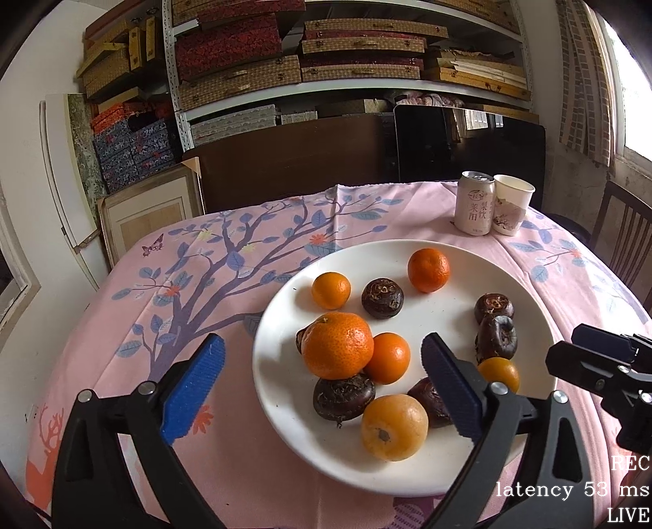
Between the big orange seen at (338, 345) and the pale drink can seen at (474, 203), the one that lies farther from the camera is the pale drink can.
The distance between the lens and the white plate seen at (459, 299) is 232mm.
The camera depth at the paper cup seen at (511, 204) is 289mm.
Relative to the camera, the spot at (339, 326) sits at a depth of 147mm.
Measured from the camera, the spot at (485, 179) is 302mm away.
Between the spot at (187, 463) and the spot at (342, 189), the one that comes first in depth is the spot at (187, 463).
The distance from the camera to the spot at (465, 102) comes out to 962mm.
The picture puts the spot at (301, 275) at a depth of 253mm.
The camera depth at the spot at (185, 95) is 770mm.
